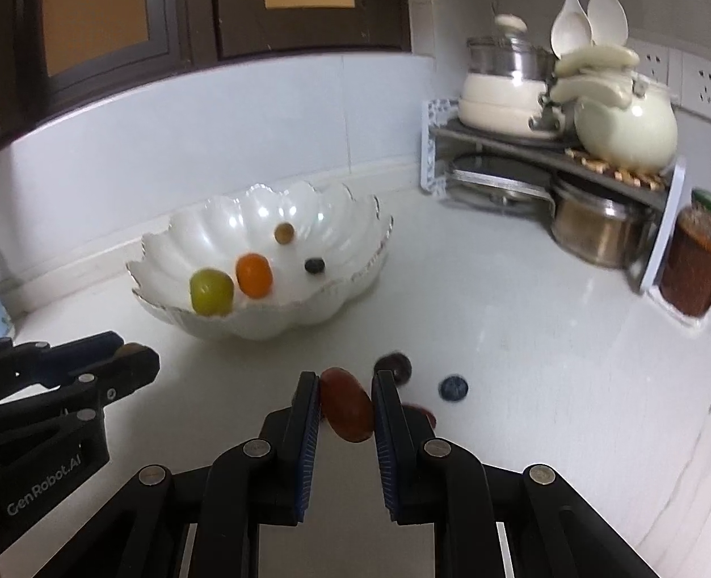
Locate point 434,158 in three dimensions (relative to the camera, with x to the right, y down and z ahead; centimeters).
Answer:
(13.3, -21.8, 54.6)

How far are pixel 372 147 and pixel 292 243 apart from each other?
0.787 ft

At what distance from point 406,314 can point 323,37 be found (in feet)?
1.565

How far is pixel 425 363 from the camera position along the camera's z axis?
0.934ft

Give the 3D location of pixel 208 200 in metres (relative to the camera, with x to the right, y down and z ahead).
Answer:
(-0.214, -0.130, 0.468)

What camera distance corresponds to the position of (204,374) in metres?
0.282

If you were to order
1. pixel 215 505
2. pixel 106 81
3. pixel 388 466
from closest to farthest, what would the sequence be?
1. pixel 215 505
2. pixel 388 466
3. pixel 106 81

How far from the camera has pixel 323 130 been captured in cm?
50.3

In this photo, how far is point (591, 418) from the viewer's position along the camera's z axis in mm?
219

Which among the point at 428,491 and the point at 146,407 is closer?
the point at 428,491

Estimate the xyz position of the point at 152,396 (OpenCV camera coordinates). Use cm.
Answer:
(-17.7, 9.4, 25.9)

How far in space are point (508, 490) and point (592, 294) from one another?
1.229 ft

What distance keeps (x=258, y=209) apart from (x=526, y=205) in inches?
17.79

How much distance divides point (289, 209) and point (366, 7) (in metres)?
0.405

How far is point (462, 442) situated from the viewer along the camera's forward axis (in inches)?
8.71

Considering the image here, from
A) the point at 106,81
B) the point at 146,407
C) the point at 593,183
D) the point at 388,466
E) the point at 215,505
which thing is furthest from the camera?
the point at 106,81

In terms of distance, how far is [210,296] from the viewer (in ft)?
1.018

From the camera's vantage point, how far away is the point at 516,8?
0.383m

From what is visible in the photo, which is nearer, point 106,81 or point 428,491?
point 428,491

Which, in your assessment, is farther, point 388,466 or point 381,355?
point 381,355

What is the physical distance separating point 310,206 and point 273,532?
0.381 metres

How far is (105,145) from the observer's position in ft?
1.144

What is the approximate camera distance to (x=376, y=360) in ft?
0.883
